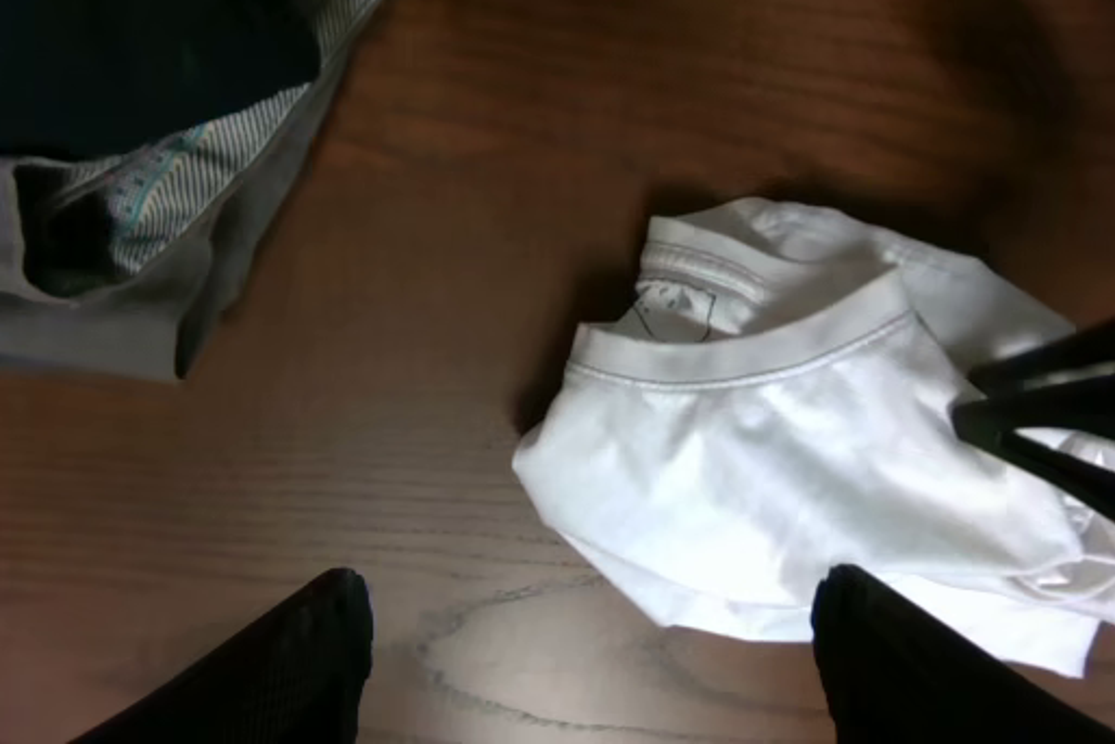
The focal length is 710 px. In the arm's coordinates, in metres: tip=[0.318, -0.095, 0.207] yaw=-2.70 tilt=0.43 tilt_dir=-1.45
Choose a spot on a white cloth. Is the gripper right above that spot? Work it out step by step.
White cloth: at (742, 460)
Spot straight below the gripper: (521, 407)
Error right in the image ≈ 0.078 m
Error up in the image ≈ -0.013 m
Image right, in the arm's axes = (cos(yaw), sin(yaw)) = (cos(-2.70), sin(-2.70)) = (-0.904, -0.427)
Image up, in the arm's axes = (-sin(yaw), cos(yaw)) = (0.427, -0.904)
Move = error right · image right + error up · image up = 0.078 · (-0.904, -0.427) + (-0.013) · (0.427, -0.904) = (-0.076, -0.022) m
New position = tip + move = (0.318, -0.095) + (-0.076, -0.022) = (0.242, -0.117) m
Distance to move = √((-0.076)² + (-0.022)²) = 0.079 m
Lined up (within 0.02 m)? 0.079 ≥ 0.02, so no
